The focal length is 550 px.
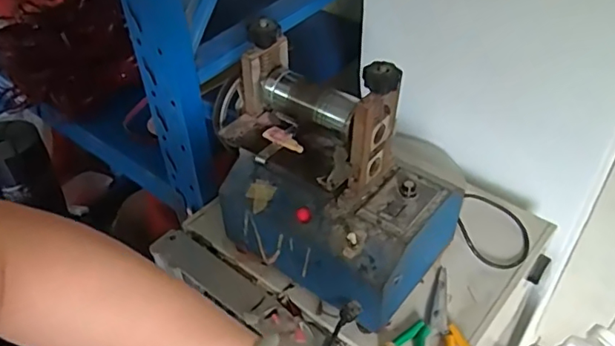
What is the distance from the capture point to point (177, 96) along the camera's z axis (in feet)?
2.361

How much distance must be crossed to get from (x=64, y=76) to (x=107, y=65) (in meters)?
0.074

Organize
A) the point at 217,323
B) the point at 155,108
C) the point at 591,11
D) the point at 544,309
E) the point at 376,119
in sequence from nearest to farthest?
1. the point at 217,323
2. the point at 376,119
3. the point at 155,108
4. the point at 591,11
5. the point at 544,309

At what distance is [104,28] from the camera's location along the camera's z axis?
1025 mm

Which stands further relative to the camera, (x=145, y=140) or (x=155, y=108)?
(x=145, y=140)

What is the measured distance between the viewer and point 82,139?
963 millimetres

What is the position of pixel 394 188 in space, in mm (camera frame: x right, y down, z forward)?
(100, 18, 640)

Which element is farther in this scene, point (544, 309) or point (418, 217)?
point (544, 309)

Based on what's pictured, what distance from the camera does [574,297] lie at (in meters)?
1.217

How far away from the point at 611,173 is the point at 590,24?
297 mm

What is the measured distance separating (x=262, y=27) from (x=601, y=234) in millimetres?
868

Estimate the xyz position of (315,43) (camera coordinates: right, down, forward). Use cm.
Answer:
(1.9, -29.4, 125.4)

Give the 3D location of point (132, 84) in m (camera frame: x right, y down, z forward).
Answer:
(-0.313, -0.159, 0.990)

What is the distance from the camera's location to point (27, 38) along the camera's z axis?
3.325ft

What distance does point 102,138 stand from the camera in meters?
0.950

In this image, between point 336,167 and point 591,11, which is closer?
point 336,167

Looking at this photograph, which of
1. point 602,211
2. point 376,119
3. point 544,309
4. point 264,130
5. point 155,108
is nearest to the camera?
point 376,119

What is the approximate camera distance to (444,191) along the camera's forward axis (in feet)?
2.114

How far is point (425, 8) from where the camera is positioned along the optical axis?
2.923 feet

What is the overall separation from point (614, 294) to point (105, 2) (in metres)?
1.187

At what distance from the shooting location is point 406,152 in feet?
2.978

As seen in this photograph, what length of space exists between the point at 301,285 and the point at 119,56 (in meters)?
0.577

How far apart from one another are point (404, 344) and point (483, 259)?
172 mm
